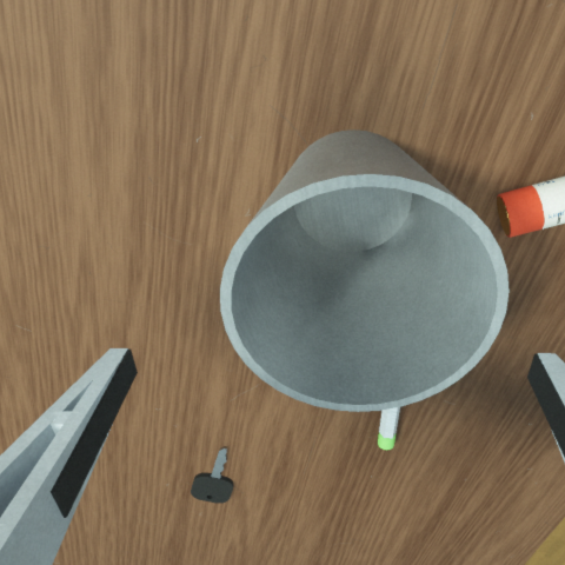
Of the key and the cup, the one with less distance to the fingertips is the cup.
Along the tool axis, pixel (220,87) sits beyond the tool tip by 9.8 cm.
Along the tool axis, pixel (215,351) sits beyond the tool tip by 9.6 cm.
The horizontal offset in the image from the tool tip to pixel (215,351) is 6.0 cm to the left.
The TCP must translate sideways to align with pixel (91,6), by 8.4 cm to the left.
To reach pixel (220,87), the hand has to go left.
